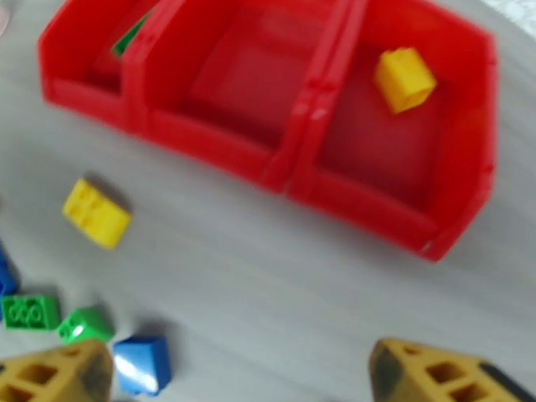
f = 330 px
With y measured upward from the image's bottom edge, which of the green lego at [31, 313] or the yellow brick at [403, 78] comes first when sorting by y descending?
Answer:
the yellow brick
If the yellow brick at [403, 78] and the green lego at [31, 313] were accidentally swapped, on which side of the green lego at [31, 313] would the yellow brick at [403, 78] then be, right or left?
Answer:
left
In the camera view, which side of the yellow brick at [403, 78], left or right, faces toward the gripper?
Answer:
left
Suppose a toy car drives from the blue brick at [0, 284] straight to the photo's right side. Does it have to cross the middle of the photo?
Answer:
yes
Should the camera pan left to bring the green lego at [31, 313] to the centre of the shot?
Answer:
yes
